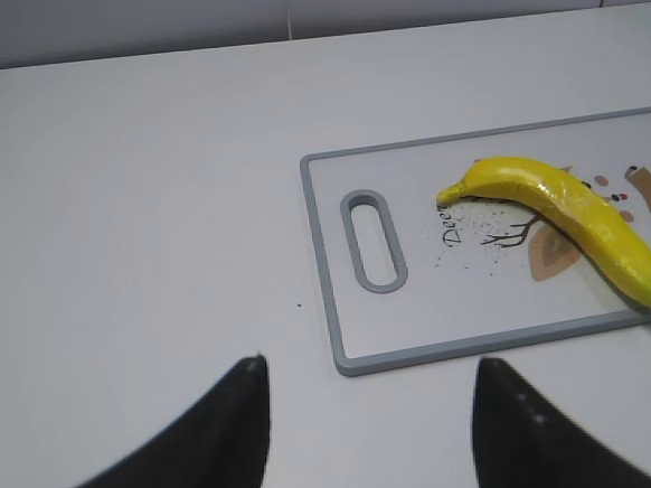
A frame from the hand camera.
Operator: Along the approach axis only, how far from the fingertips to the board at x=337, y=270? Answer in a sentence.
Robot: For the fingertips to be even with the board, the arm must advance 29.4 cm.
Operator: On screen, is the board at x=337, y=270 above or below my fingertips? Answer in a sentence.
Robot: In the camera image, the board at x=337, y=270 is above the fingertips.
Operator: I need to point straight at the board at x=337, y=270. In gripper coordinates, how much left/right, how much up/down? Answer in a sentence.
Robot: The alignment correction needed for the board at x=337, y=270 in gripper coordinates is 2.2 cm left and 9.0 cm down.
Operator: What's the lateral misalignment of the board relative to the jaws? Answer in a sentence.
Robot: Centering the tool tip on the board calls for a sideways translation of 2.2 cm left.
